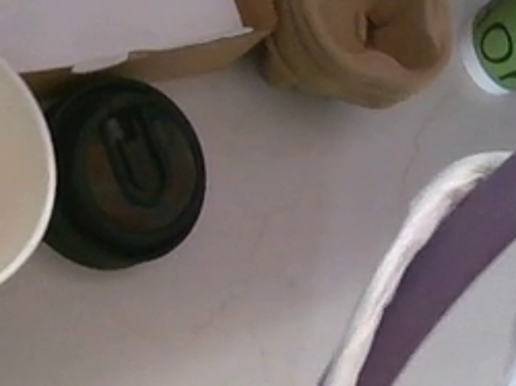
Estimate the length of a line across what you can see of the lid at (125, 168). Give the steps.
Actual size ≈ 8.7 cm
Endpoints: (124, 79), (127, 264)
Apparent size = √((127 - 124)² + (264 - 79)²) = 185 px
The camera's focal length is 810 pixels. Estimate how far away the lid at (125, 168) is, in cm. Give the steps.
Distance from the camera = focal length × actual size / apparent size = 810 × 8.7 / 185 = 38.1 cm
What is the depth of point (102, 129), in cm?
36.8
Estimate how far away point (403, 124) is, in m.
0.54
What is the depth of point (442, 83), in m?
0.56
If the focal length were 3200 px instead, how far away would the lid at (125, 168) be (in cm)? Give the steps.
Distance from the camera = focal length × actual size / apparent size = 3200 × 8.7 / 185 = 150.5 cm
